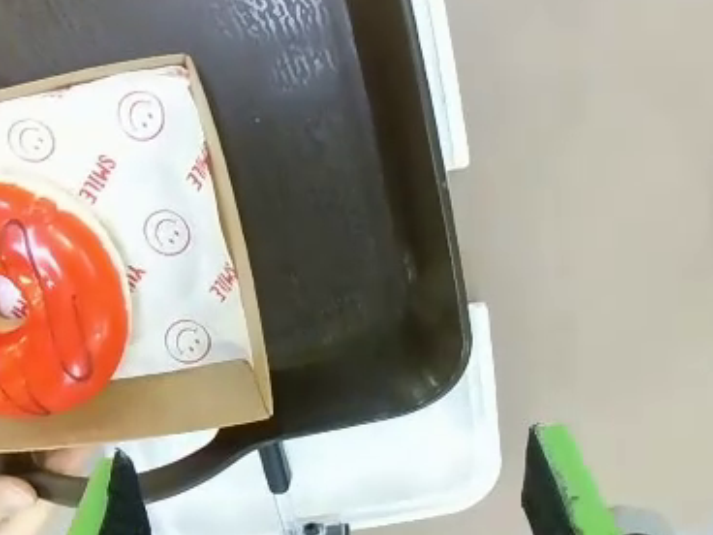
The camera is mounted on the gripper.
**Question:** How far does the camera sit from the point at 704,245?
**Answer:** 516 mm from the camera.

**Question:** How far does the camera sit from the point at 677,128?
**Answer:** 482 mm from the camera.

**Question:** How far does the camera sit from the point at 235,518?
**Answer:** 557 mm from the camera.

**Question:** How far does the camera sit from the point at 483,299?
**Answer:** 515 mm from the camera.

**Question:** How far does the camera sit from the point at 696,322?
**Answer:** 539 mm from the camera.

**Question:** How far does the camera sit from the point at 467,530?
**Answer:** 595 mm from the camera.

